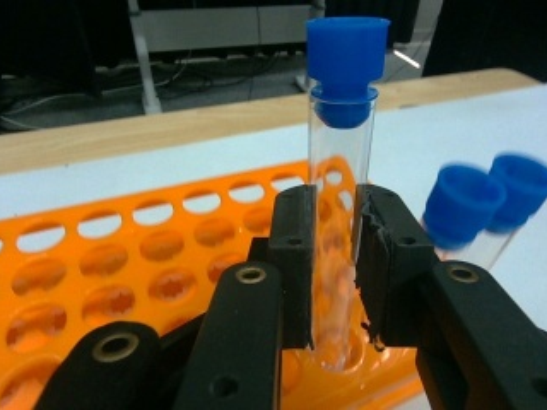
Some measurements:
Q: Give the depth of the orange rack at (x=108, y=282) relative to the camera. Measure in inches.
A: 5.7 in
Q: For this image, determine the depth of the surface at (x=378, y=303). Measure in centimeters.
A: 8.0 cm
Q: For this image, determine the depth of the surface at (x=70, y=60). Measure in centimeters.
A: 140.9 cm
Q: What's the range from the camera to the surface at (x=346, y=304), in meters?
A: 0.092 m
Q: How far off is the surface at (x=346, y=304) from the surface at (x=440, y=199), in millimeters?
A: 35 mm
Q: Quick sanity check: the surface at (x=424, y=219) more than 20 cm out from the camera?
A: no
